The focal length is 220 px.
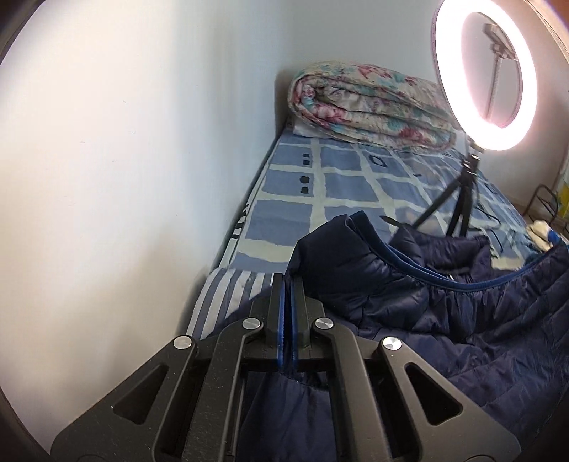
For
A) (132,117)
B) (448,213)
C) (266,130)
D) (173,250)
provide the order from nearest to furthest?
(132,117) → (173,250) → (448,213) → (266,130)

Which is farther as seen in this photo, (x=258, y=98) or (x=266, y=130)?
(x=266, y=130)

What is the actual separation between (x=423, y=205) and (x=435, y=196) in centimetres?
9.8

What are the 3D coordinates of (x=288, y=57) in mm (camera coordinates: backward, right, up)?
(-797, 15, 770)

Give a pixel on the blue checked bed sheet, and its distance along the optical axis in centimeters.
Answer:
(341, 185), 52.0 centimeters

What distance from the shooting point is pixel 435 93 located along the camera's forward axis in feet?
1.84

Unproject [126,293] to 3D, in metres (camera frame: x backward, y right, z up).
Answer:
(-0.136, -0.129, -0.056)

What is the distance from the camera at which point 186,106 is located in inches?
7.44

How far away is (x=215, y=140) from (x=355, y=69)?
2.125 feet

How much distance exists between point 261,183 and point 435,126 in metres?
0.72

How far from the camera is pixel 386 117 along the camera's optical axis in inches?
27.51

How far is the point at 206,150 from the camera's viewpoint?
0.863 feet

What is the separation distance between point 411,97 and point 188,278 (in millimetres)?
844

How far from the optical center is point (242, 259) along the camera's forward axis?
13.24 inches

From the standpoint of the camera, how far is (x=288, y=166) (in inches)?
23.33

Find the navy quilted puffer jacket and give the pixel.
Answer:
(444, 320)

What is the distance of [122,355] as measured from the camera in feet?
0.39

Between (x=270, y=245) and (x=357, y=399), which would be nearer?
(x=357, y=399)

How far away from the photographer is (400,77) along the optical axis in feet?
1.94
